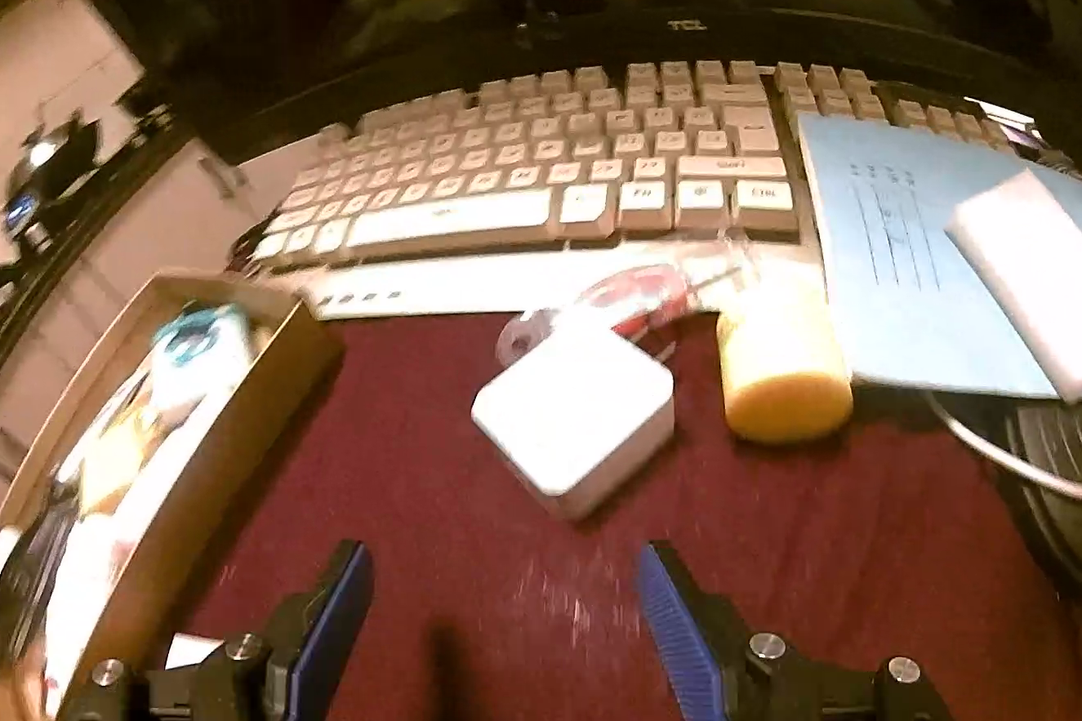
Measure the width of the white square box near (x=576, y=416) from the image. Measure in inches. The width of the white square box near (x=576, y=416) is 2.0 in.
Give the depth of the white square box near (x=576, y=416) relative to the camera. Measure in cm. The white square box near (x=576, y=416) lies at roughly 14.2 cm from the camera.
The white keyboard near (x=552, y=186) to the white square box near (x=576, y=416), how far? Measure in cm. Measured in 3D, the distance from the white keyboard near (x=552, y=186) to the white square box near (x=576, y=416) is 11.8 cm.
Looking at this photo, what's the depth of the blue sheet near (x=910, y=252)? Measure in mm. The blue sheet near (x=910, y=252) sits 126 mm from the camera.
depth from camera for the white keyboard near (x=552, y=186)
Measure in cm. The camera sees the white keyboard near (x=552, y=186) at a depth of 20.5 cm.
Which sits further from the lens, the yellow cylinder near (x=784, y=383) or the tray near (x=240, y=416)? Out of the tray near (x=240, y=416) and the yellow cylinder near (x=784, y=383), the one further from the camera is the tray.
